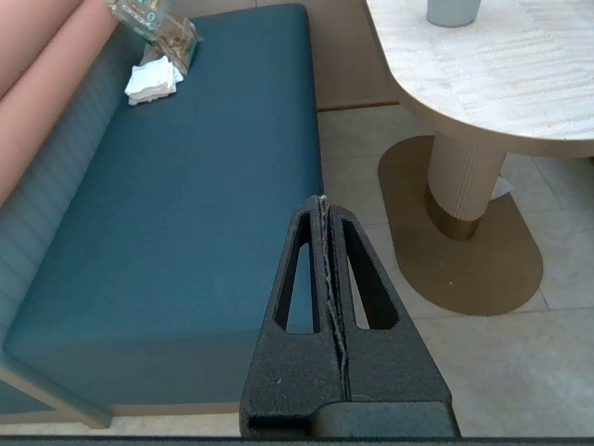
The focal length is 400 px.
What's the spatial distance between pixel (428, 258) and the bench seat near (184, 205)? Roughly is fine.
~0.65 m
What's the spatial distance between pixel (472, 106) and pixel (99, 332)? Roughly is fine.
~0.59 m
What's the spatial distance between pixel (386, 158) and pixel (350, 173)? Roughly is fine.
~0.13 m
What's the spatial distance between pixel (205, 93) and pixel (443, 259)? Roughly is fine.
~0.75 m
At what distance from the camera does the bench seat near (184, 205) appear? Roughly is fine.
~0.76 m
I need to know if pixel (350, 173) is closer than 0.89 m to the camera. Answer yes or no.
no
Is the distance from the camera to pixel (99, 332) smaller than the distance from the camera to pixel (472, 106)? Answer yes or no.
no
